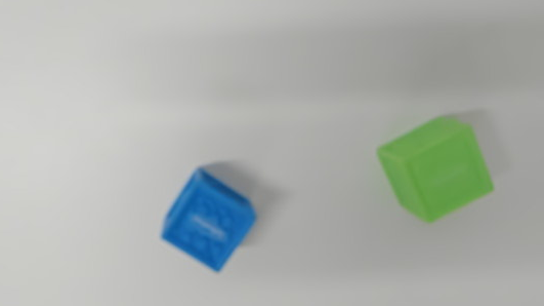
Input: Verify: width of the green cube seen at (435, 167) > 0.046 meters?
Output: yes
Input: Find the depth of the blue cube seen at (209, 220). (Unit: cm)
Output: 38.7 centimeters
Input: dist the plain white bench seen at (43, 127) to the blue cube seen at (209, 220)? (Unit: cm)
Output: 15.3 centimeters
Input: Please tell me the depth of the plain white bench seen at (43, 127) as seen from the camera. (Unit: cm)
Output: 41.3 centimeters
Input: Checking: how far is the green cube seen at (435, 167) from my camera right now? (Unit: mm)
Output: 378 millimeters
